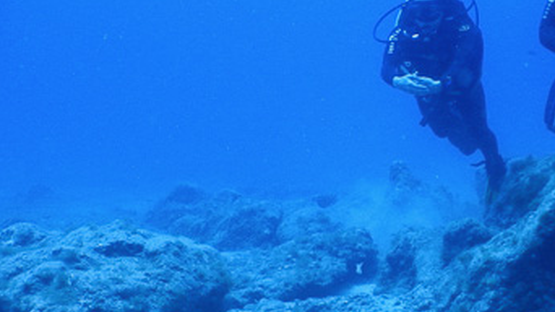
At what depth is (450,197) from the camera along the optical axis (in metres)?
16.2

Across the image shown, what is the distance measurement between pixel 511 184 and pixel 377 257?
3432mm

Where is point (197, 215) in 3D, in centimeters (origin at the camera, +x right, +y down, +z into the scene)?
(-266, 206, 1793)

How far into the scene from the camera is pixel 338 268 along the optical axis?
360 inches

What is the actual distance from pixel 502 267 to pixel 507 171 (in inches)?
132

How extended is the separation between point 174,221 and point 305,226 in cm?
641

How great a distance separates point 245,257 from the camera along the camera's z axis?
12002 millimetres

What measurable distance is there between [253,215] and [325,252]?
5.06 metres

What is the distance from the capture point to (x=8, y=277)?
297 inches

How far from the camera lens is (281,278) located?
912cm

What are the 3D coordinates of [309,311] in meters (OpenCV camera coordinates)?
(0.52, 2.47, 7.90)

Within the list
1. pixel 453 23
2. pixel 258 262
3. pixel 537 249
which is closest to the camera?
pixel 537 249

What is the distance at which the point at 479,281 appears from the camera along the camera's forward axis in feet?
18.8

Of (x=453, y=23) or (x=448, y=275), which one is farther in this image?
(x=453, y=23)

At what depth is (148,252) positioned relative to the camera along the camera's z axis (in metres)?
7.60

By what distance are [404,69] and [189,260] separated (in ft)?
15.3

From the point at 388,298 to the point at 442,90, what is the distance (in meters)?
3.53

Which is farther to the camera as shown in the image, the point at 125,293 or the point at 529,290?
the point at 125,293

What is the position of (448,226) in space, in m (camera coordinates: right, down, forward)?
(2.76, 1.14, 7.66)

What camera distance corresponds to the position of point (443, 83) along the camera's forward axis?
25.2 feet

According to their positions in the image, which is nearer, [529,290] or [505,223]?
[529,290]

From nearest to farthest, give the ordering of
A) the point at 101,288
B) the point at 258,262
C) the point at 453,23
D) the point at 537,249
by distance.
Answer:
the point at 537,249, the point at 101,288, the point at 453,23, the point at 258,262

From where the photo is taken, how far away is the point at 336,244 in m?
9.66
